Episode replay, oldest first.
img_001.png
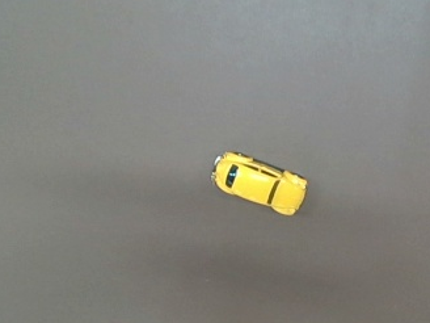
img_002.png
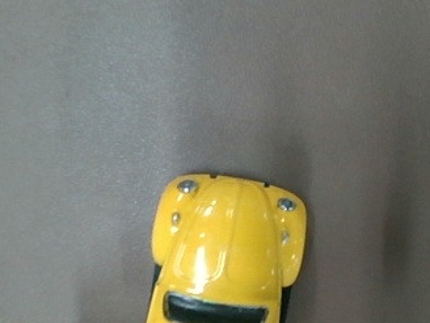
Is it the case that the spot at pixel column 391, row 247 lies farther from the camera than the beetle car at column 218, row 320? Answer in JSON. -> {"result": true}
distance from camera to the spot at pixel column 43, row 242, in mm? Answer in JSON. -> {"result_mm": 176}
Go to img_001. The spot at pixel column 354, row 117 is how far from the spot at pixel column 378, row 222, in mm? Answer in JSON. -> {"result_mm": 129}
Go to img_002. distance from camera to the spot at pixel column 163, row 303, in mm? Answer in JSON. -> {"result_mm": 145}
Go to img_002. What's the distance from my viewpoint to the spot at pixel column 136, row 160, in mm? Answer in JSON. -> {"result_mm": 173}
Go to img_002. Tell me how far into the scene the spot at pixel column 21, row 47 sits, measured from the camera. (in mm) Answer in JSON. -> {"result_mm": 175}
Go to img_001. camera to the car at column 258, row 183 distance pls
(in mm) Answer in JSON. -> {"result_mm": 562}
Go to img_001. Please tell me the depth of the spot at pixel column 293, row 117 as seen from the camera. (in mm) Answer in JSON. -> {"result_mm": 578}
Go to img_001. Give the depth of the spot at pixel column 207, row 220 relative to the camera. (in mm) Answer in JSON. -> {"result_mm": 612}
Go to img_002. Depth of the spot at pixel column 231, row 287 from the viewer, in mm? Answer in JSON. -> {"result_mm": 142}
